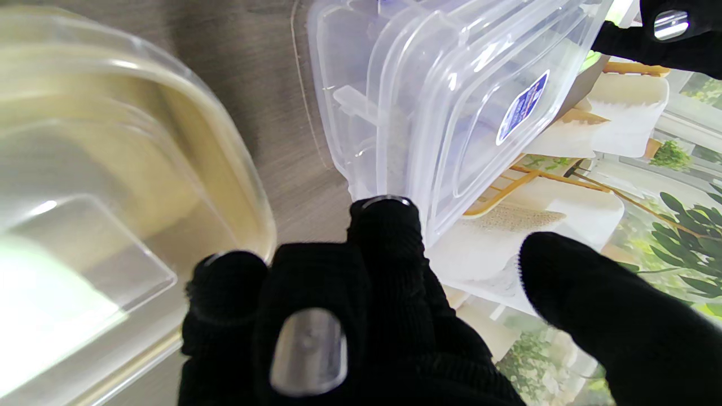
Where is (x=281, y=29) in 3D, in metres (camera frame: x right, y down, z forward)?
(-0.040, -0.079, 0.142)

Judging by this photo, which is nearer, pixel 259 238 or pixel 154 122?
pixel 154 122

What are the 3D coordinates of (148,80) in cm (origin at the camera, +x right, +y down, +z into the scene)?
(-4.9, -2.7, 6.8)

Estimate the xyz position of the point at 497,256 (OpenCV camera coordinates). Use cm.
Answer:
(18.7, 8.1, 44.5)

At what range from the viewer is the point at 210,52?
12.6cm

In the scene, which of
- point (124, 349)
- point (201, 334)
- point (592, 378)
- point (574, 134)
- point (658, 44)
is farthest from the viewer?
point (574, 134)

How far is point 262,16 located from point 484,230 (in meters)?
0.43

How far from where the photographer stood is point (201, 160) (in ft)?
0.29

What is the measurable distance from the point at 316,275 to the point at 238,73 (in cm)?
12.2

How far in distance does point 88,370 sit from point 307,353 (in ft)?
0.34

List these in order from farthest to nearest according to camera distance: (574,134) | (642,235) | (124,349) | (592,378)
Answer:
(574,134)
(642,235)
(592,378)
(124,349)

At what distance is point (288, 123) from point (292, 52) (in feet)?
0.13

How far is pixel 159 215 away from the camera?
0.09 m

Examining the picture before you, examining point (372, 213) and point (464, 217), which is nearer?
point (372, 213)

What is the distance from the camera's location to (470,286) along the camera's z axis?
413 mm

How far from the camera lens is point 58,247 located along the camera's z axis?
0.248 ft

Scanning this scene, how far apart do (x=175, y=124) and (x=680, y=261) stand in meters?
0.58

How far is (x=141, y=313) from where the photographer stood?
4.03 inches

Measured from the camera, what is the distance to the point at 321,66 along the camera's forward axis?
155mm

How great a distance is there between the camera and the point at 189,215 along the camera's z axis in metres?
0.10

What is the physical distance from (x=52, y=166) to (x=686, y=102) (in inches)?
41.31

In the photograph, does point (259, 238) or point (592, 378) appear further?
point (592, 378)

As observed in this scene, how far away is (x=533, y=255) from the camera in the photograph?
0.08 m
